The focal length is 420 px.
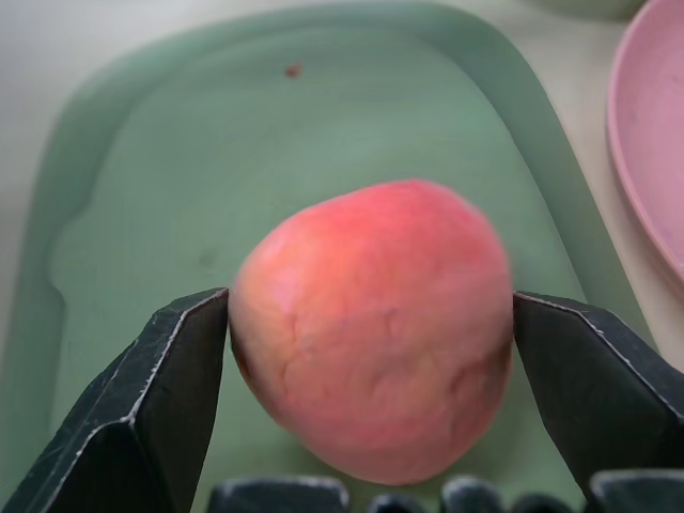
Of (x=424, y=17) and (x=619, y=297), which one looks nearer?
(x=619, y=297)

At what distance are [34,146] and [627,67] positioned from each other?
9.26 inches

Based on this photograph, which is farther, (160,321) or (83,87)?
(83,87)

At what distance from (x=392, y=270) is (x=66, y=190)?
14.8 cm

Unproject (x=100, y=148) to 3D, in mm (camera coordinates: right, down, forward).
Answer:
(-97, -44, 171)

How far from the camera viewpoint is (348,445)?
0.258 feet

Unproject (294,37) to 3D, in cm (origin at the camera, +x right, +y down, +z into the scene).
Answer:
(-1.9, -9.8, 18.8)

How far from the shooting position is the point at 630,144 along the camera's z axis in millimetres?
145

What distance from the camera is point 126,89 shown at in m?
0.183

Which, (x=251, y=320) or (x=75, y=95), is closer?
(x=251, y=320)

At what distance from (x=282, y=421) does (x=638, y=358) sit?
6.3 cm

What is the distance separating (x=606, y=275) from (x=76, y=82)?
22.7 cm

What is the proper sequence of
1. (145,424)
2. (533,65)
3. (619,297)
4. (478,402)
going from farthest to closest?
(533,65)
(619,297)
(478,402)
(145,424)

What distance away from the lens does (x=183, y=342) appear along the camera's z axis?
7.1cm

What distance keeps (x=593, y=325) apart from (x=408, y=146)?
107mm

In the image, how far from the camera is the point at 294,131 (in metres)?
0.168

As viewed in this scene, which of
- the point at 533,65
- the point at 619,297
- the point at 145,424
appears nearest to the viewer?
the point at 145,424

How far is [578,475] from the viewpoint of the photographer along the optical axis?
73 mm

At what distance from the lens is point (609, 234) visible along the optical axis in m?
0.139

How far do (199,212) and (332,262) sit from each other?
0.095 meters

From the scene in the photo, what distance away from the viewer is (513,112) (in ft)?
0.532

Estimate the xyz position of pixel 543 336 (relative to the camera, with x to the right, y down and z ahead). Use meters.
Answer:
(0.040, 0.016, 0.082)

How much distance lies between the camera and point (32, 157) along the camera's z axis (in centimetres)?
17.3
